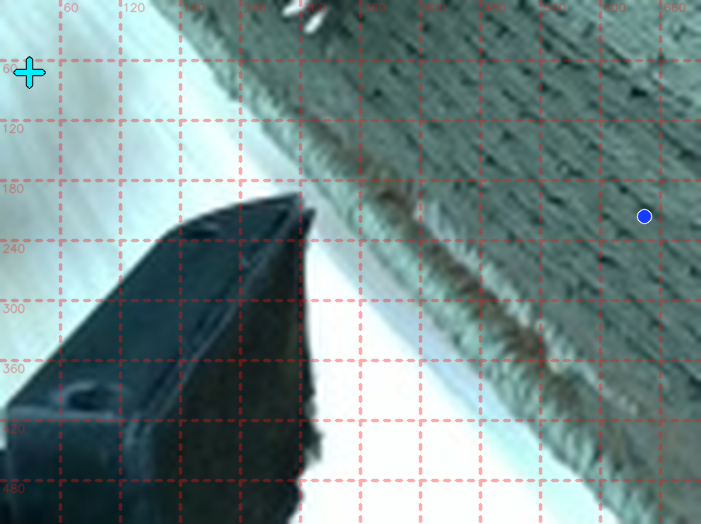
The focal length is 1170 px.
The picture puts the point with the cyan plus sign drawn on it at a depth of 55 cm.
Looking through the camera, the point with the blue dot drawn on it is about 30 cm away.
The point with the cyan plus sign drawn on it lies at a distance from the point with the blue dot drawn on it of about 34 cm.
